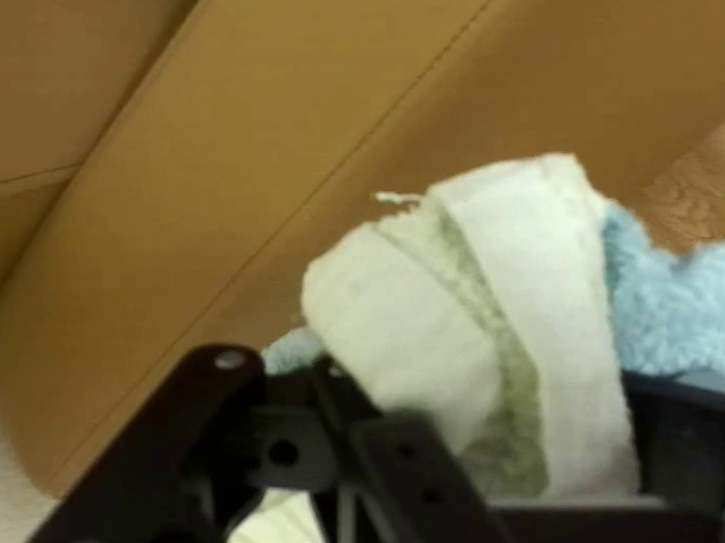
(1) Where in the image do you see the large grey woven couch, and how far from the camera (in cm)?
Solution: I can't tell, because I don't see any large grey woven couch.
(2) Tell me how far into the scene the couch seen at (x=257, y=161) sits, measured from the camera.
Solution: 30cm
